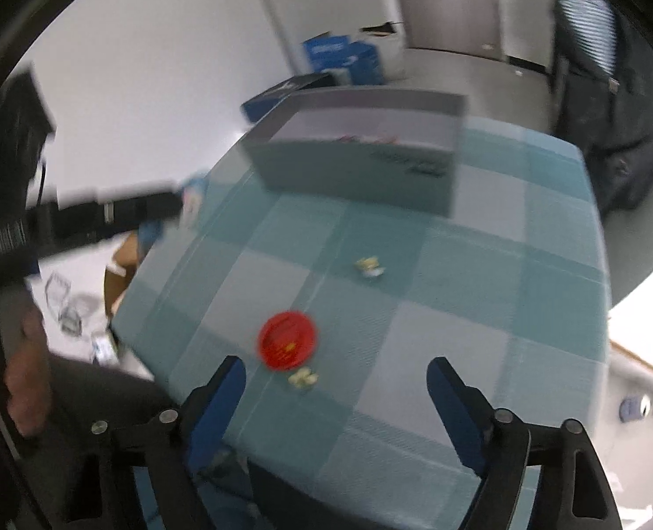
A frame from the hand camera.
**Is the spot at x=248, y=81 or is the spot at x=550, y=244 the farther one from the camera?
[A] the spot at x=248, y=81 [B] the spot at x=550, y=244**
[A]

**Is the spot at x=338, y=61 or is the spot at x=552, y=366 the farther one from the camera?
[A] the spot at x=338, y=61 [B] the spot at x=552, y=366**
[A]

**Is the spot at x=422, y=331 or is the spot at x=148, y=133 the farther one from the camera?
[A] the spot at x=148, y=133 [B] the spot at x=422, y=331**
[A]

